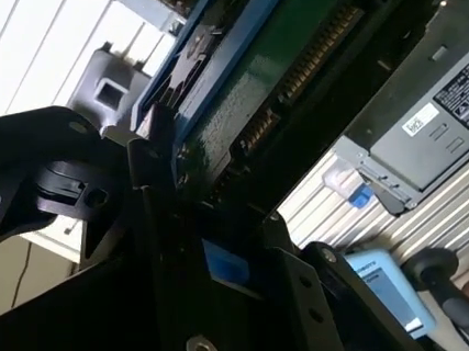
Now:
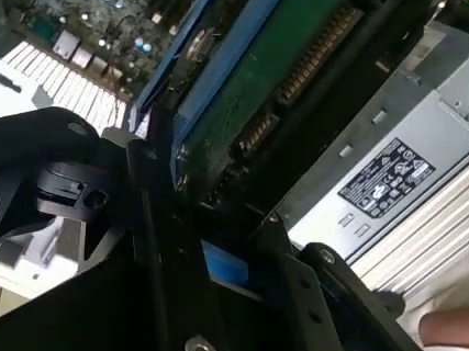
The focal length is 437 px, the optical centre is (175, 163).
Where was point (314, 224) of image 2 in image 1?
[403, 136]
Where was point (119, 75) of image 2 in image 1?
out of view
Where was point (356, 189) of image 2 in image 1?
[454, 92]
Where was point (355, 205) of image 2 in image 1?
[451, 113]
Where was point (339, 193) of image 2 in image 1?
[435, 98]
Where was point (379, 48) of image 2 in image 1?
on the gripper
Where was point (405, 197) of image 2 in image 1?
out of view
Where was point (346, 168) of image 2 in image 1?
[441, 70]
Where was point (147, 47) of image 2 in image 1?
out of view
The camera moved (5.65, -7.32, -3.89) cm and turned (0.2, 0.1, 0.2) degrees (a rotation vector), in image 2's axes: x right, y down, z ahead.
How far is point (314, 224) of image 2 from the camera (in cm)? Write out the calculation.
In image 1: (403, 136)
Lens distortion: small
Without the rotation = (403, 136) rotated by (-0.2, -0.1, -0.2) degrees = (402, 137)
Parallax in x = 402 - 314 = 88 px
Pixels from centre = 402 - 175 = 227 px
Depth = (focal length * move right - pixels from centre * move ahead) / parallax = (437 * 5.65 - 227 * (-3.89)) / 88 = (2469.05 - (-883.03)) / 88 = 3352.08 / 88 = 38.1 cm
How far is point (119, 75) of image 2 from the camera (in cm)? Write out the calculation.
In image 1: out of view, so can't triangulate
Depth ~ 44.9 cm
